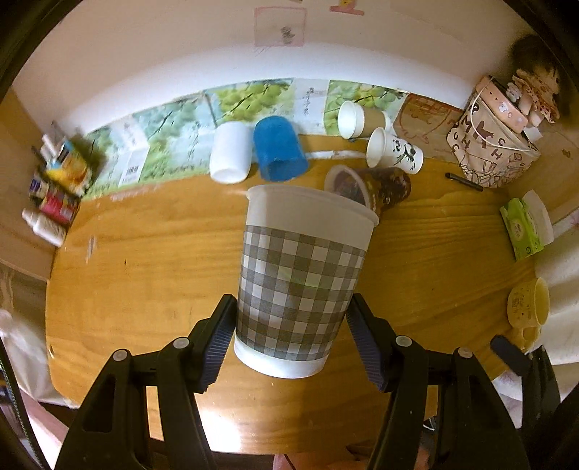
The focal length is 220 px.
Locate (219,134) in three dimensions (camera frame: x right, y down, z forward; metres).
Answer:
(-0.110, -0.168, 0.308)

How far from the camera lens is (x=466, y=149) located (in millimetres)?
339

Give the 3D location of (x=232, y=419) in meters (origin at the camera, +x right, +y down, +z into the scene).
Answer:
(-0.076, 0.234, 0.217)

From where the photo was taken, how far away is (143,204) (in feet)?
1.068

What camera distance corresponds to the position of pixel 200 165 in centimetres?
35.2

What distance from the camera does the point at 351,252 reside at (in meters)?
0.089

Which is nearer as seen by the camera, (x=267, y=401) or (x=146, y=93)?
(x=267, y=401)

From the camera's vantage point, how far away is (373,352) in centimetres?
7.4

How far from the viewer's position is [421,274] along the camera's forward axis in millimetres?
290

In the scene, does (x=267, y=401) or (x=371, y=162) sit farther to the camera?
(x=371, y=162)

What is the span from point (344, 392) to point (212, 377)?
238 mm

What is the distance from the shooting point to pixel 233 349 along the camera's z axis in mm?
255

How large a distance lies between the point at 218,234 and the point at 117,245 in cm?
19.6

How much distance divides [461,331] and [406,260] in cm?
16.0

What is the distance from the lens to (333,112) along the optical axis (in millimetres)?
371

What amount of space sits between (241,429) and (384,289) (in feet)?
0.908

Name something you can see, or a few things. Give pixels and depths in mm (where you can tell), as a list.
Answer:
- patterned bag (489,148)
- grey-and-white checked paper cup (300,278): 86 mm
- wooden table (145,275): 283 mm
- pen (463,181): 348 mm
- tissue pack (525,227)

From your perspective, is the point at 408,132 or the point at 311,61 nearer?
the point at 311,61
